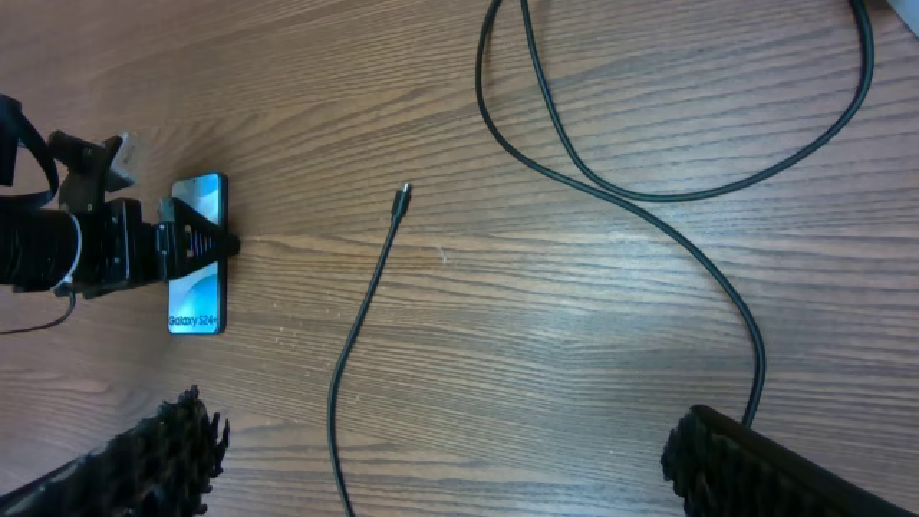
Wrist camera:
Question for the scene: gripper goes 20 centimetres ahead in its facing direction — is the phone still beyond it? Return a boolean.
true
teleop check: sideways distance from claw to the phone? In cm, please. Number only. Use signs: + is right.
-24.9
